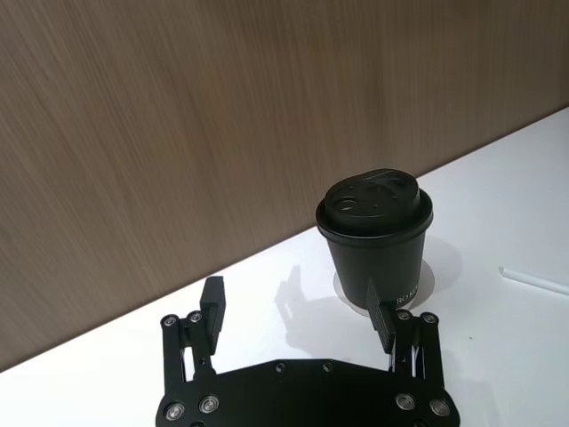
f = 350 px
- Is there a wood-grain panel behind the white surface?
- Yes, there is.
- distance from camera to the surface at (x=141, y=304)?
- 39.1 cm
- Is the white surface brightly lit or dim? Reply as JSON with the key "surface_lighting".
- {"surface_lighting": "bright"}
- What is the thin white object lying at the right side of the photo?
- It looks like a thin white stick or straw.
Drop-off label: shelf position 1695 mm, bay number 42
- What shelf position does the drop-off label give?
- The label gives a shelf position of 1695 mm.
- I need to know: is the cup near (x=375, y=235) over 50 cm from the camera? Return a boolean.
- False
